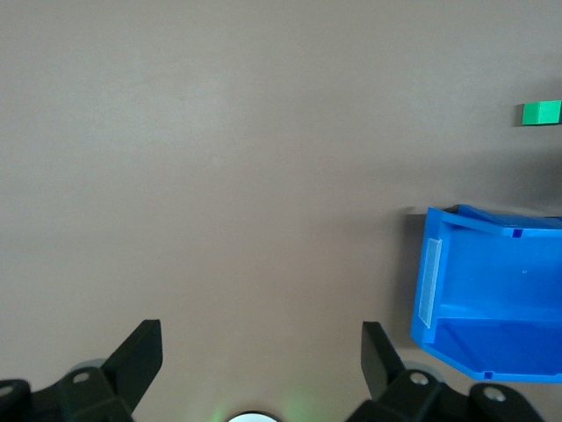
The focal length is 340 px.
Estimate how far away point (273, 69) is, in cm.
55.0
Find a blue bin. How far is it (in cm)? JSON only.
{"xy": [492, 300], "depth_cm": 62.8}
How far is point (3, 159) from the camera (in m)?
0.594
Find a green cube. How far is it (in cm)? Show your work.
Pixel: (542, 113)
Opposite edges: (539, 101), (541, 125)
Apparent size = √((541 - 539)² + (125 - 101)²) = 24 px
True size ≈ 3.6 cm
Distance from the camera = focal length · true size / apparent size = 340 · 3.6 / 24 = 51.0 cm
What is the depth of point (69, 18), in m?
0.541
